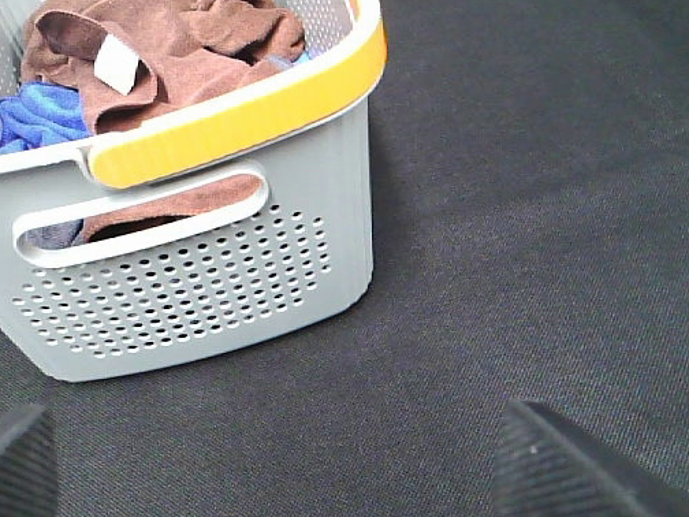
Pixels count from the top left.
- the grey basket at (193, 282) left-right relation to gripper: Left.
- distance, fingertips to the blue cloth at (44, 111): 43 centimetres.
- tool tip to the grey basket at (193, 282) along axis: 24 centimetres.
